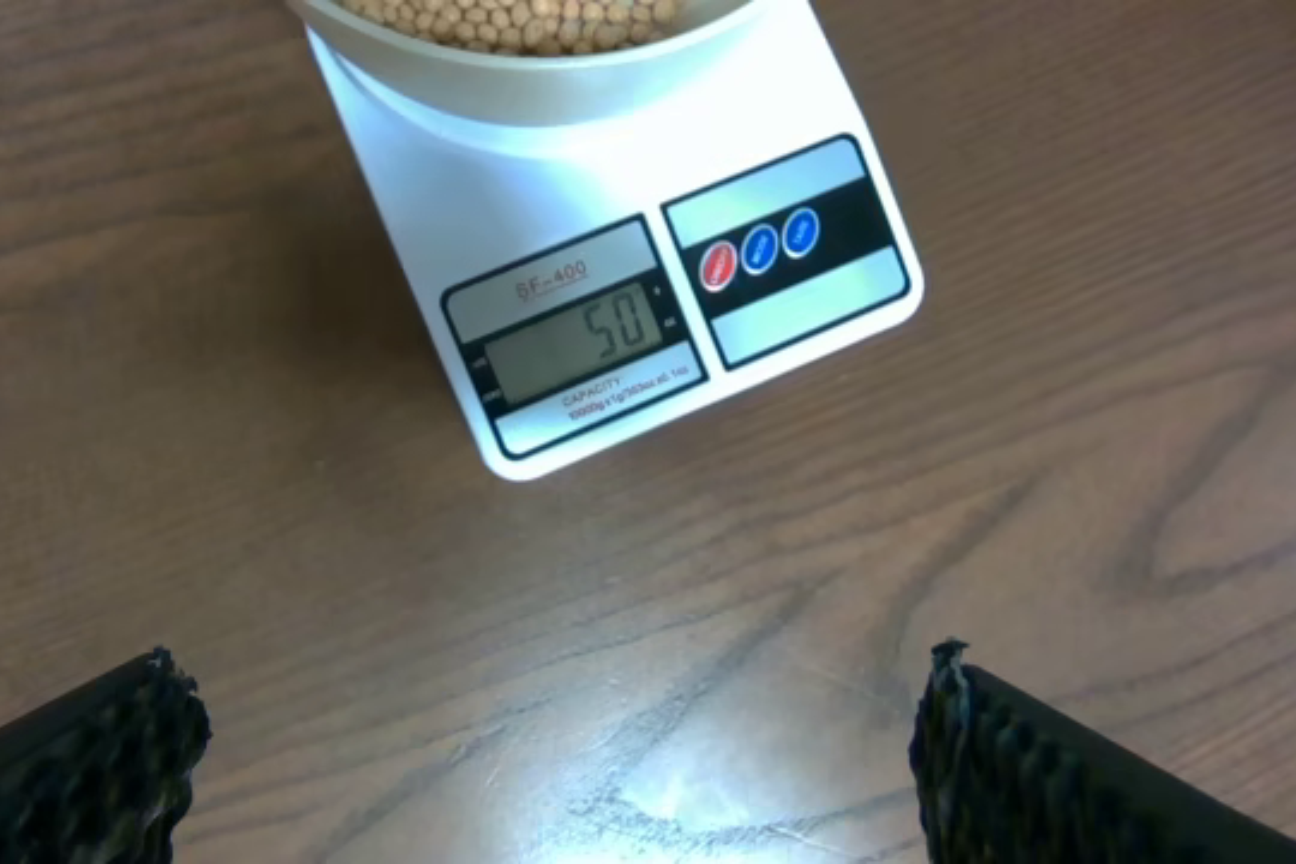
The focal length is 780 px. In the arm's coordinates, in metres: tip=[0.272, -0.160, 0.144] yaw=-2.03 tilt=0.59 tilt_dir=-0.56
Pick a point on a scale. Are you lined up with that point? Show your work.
Scale: at (649, 253)
Spot straight below the gripper: (523, 604)
Offset right in the image: about 0.035 m
Offset up in the image: about 0.107 m
Image right, in the arm's axes = (cos(yaw), sin(yaw)) = (cos(-2.03), sin(-2.03)) = (-0.443, -0.896)
Image up, in the arm's axes = (-sin(yaw), cos(yaw)) = (0.896, -0.443)
Move = offset right * image right + offset up * image up = 0.035 * (-0.443, -0.896) + 0.107 * (0.896, -0.443) = (0.080, -0.079) m
Target = tip + move = (0.272, -0.160) + (0.080, -0.079) = (0.352, -0.239) m
Length of the move = sqrt(0.080^2 + (-0.079)^2) = 0.112 m
Lined up (within 0.02 m)? 0.112 >= 0.02, so no
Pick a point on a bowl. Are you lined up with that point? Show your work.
Bowl: at (522, 92)
Spot straight below the gripper: (523, 604)
Offset right in the image: about -0.005 m
Offset up in the image: about 0.116 m
Image right, in the arm's axes = (cos(yaw), sin(yaw)) = (cos(-2.03), sin(-2.03)) = (-0.443, -0.896)
Image up, in the arm's axes = (-sin(yaw), cos(yaw)) = (0.896, -0.443)
Move = offset right * image right + offset up * image up = -0.005 * (-0.443, -0.896) + 0.116 * (0.896, -0.443) = (0.106, -0.047) m
Target = tip + move = (0.272, -0.160) + (0.106, -0.047) = (0.378, -0.207) m
Length of the move = sqrt(0.106^2 + (-0.047)^2) = 0.116 m
Lined up (within 0.02 m)? 0.116 >= 0.02, so no
